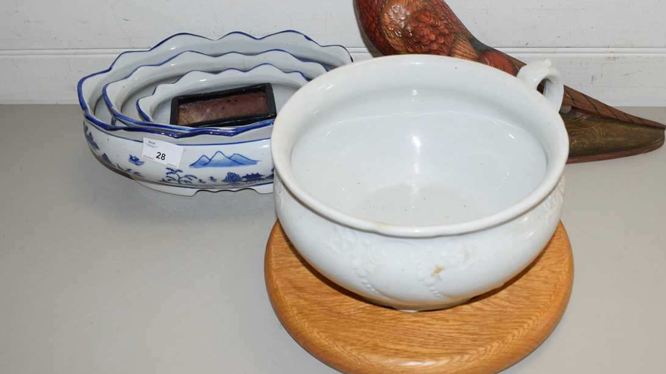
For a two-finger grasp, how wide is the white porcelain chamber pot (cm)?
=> 24.5 cm
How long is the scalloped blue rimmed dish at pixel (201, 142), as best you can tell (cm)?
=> 24.6 cm
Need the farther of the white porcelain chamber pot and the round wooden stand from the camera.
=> The white porcelain chamber pot
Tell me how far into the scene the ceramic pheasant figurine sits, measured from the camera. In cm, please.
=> 86.7 cm
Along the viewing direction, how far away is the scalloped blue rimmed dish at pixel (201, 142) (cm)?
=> 83.4 cm
